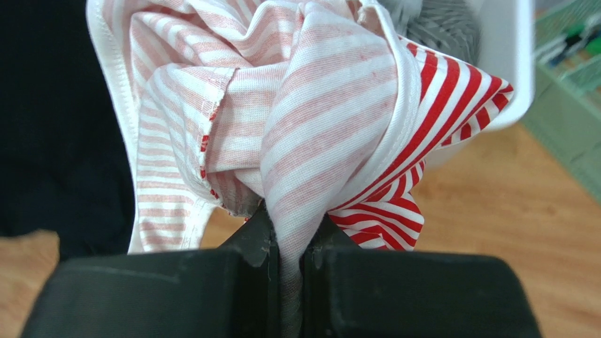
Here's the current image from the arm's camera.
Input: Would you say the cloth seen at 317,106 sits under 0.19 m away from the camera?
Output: Yep.
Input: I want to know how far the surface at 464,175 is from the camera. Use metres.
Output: 0.390 m.
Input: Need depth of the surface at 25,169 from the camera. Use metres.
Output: 0.399 m.
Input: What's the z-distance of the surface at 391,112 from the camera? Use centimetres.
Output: 10.3 cm.
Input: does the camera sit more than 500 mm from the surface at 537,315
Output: Nope.
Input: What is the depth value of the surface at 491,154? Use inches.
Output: 15.5 in.
